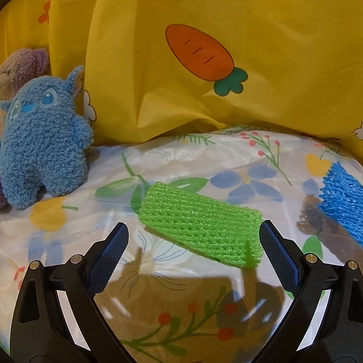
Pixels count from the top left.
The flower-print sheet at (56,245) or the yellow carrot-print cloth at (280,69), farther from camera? yellow carrot-print cloth
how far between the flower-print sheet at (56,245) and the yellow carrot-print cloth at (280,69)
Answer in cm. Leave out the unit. 40.2
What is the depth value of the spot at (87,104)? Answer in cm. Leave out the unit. 21.8
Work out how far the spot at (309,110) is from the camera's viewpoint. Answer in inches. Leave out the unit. 8.7
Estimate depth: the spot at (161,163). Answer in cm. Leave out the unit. 24.4
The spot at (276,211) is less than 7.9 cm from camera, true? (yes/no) No.
